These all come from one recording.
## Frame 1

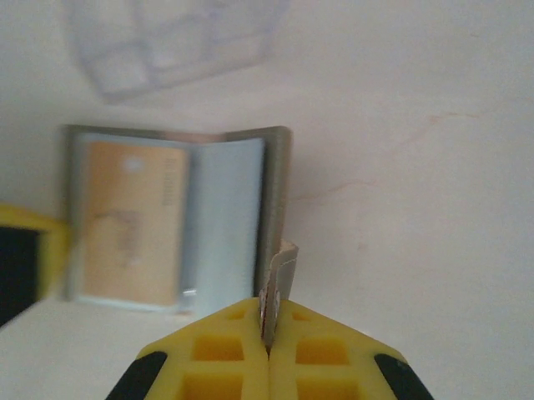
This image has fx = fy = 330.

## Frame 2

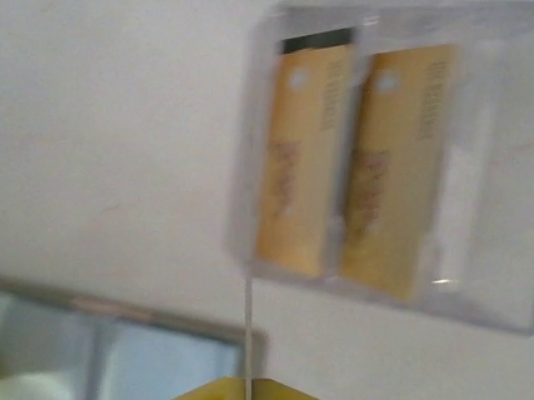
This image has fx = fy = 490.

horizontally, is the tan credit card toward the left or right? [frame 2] right
